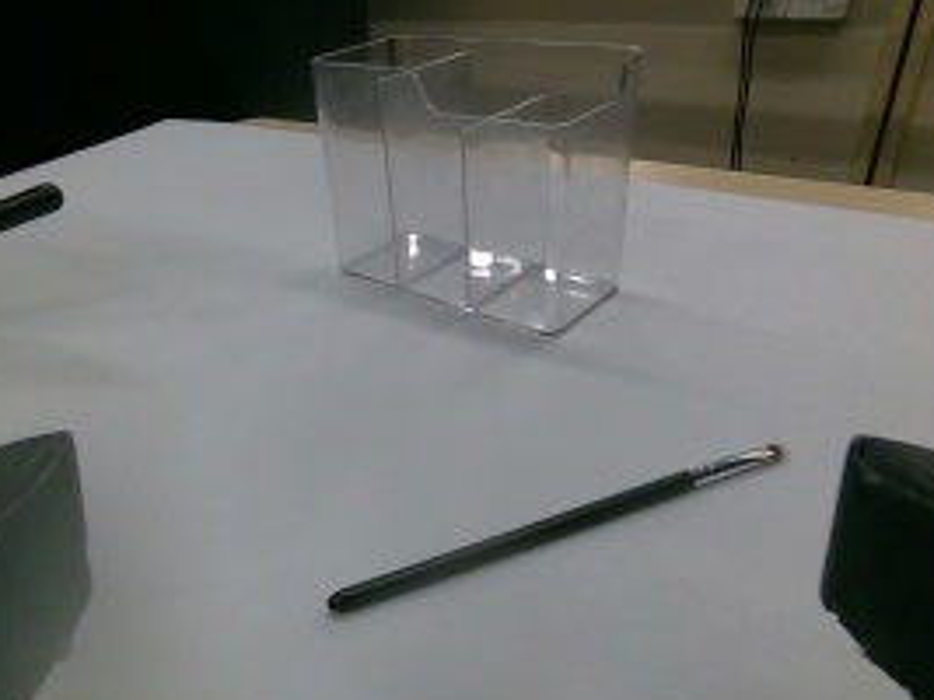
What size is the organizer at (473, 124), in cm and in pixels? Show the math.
Physical size ≈ 13.0 cm
Edge pixels: (331, 175), (624, 192)
Size in pixels = √((624 − 331)² + (192 − 175)²) = 293 px
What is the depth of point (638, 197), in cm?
42.6
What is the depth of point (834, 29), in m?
1.233
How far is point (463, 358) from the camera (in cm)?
30.4
